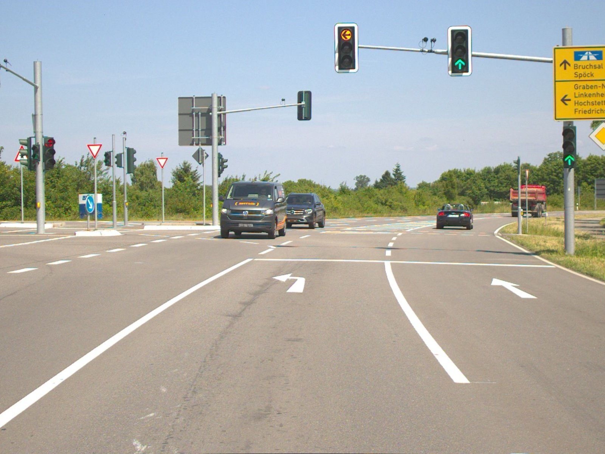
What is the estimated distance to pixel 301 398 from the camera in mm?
9837

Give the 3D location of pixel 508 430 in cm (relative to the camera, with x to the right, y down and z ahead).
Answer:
(135, 133, 850)

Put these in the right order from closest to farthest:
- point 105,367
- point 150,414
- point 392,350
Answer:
point 150,414 < point 105,367 < point 392,350

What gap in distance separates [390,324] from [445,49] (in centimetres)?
2108

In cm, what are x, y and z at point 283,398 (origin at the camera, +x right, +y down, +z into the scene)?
(-15, 128, 978)

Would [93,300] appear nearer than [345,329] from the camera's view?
No

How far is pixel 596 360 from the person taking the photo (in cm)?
1251

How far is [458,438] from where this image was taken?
8.30 metres

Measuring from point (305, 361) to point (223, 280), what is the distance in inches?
439

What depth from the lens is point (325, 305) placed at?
17905mm

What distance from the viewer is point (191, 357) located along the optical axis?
12177 mm

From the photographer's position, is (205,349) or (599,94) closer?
(205,349)

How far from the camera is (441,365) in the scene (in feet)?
38.8

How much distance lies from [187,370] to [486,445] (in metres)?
3.85

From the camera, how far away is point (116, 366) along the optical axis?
1155cm

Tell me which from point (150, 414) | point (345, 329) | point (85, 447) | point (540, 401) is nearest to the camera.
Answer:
point (85, 447)

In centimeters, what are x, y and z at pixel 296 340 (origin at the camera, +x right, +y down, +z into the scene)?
(-6, 119, 1372)

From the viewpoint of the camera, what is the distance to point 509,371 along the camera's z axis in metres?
11.5

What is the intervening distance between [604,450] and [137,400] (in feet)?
11.4

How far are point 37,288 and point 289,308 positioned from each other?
547 centimetres

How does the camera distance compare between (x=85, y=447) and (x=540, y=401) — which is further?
(x=540, y=401)

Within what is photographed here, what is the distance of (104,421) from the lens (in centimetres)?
877

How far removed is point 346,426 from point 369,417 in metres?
0.30
